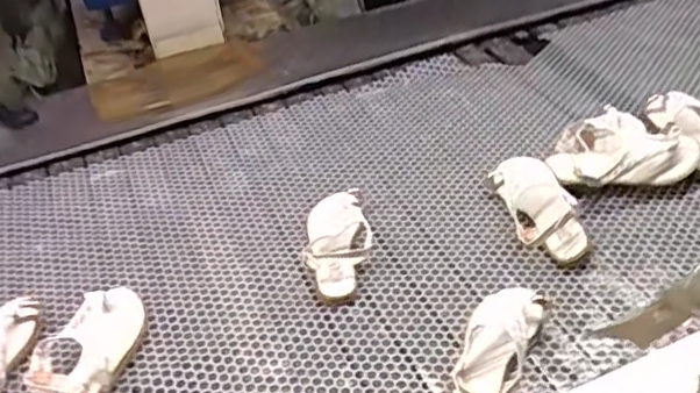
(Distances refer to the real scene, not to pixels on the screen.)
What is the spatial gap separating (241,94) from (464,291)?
621 mm

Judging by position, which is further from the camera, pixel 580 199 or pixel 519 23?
pixel 519 23

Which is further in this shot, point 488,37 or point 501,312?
point 488,37

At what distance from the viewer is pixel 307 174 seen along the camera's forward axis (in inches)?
48.30

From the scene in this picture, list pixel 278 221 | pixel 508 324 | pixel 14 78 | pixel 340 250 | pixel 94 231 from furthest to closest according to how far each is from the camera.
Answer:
pixel 14 78, pixel 94 231, pixel 278 221, pixel 340 250, pixel 508 324

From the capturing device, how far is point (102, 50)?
1704 millimetres

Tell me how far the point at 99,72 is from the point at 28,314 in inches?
34.00

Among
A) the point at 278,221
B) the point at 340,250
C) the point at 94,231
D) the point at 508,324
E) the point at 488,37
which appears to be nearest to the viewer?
the point at 508,324

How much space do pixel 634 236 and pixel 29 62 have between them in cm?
174.7

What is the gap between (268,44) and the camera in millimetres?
1539

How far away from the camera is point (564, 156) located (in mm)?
1059

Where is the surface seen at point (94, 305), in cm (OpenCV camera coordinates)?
(-35.3, 15.0, 96.1)

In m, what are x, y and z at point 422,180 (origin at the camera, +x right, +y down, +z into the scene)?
(0.127, -0.027, 1.210)

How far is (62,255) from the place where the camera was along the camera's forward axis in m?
1.276

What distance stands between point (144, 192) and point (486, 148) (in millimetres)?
632

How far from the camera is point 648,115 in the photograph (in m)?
1.193

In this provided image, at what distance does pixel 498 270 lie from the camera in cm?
98.8

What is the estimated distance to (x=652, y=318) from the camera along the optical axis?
40.0 cm

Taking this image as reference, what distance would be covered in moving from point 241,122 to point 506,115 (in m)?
0.523

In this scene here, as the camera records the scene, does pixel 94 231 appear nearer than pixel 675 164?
No

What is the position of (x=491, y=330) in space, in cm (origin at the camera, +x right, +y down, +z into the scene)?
(17.3, 16.4, 85.0)

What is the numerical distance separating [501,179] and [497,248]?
13.5cm

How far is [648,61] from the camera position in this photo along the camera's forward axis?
1.434m
